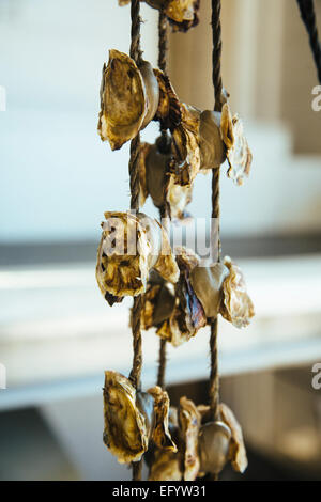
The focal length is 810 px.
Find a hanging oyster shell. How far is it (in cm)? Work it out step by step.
Position in the image: (126, 98)
Opposite edges: (118, 148), (132, 59)
Apparent span = sqrt((132 - 118)**2 + (148 - 59)**2) = 90 px
Real span ~ 8.0 cm
Distance from the camera = focal length * real span / apparent span = 810 * 8.0 / 90 = 72.0 cm
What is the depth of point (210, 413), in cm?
84.2
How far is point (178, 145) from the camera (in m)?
0.77
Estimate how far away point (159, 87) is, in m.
0.75
